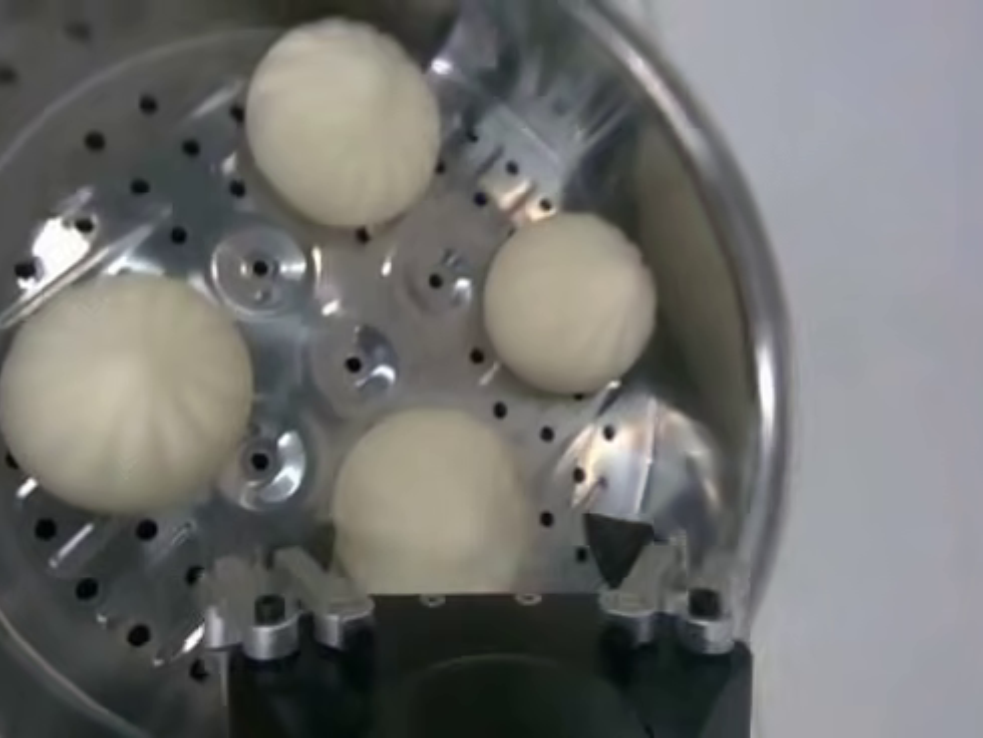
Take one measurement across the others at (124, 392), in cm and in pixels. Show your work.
Physical size ≈ 7.2 cm
Opposite edges: (124, 275), (124, 514)
Apparent size = 514 - 275 = 239 px
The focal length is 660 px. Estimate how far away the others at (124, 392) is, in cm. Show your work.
Distance = focal length × physical size / apparent size = 660 × 7.2 / 239 = 19.9 cm
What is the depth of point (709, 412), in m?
0.269
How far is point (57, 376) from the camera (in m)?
0.183
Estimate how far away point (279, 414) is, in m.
0.243
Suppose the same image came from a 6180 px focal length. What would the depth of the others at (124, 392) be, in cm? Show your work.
Distance = focal length × physical size / apparent size = 6180 × 7.2 / 239 = 186.2 cm
